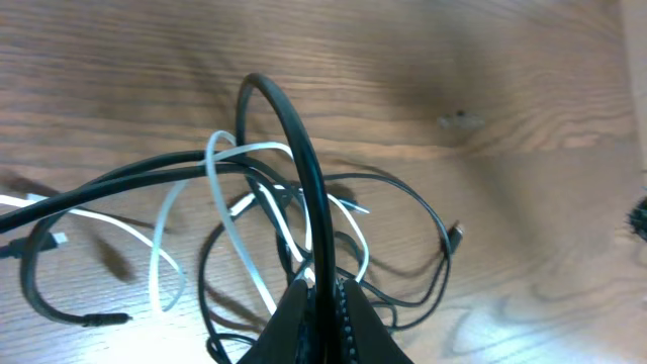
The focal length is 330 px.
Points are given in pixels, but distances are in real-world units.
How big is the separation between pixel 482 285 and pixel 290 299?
0.392 metres

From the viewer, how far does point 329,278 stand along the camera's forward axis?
0.087 meters

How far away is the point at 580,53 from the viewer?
1.815 feet

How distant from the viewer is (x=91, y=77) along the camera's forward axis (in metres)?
0.227

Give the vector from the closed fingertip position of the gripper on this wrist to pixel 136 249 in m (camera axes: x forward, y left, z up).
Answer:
(0.138, 0.135, -0.014)

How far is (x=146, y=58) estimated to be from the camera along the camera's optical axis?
0.801 ft

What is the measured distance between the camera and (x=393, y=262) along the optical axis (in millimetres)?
340

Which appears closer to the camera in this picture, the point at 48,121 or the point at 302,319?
the point at 302,319

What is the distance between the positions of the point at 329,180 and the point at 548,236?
0.367 m

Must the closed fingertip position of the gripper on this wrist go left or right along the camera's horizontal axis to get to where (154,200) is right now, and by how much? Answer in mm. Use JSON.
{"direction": "left", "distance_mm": 126}

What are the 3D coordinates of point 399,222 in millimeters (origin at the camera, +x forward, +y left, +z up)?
(346, -78, -43)

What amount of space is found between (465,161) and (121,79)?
362 millimetres

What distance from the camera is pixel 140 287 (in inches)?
9.17

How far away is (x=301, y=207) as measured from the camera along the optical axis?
0.294 metres

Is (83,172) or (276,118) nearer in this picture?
(83,172)

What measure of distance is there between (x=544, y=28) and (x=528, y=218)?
301 mm

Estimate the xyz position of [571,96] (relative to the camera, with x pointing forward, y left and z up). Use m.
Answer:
(0.529, -0.400, 0.139)

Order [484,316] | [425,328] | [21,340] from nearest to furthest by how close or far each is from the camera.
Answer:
[21,340] → [425,328] → [484,316]

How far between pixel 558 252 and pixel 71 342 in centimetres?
57.8

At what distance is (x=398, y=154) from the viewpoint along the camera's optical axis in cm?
35.1

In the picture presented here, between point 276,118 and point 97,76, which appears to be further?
point 276,118

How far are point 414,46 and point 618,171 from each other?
498 millimetres

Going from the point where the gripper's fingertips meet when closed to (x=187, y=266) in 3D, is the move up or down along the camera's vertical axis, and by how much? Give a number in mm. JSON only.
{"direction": "down", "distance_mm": 30}

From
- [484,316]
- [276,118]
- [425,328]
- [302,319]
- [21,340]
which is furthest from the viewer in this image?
[484,316]

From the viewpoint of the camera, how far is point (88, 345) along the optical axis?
21.7cm

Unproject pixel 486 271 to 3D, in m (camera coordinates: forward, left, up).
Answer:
(0.405, -0.199, -0.111)

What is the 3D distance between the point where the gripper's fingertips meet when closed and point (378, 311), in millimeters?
256
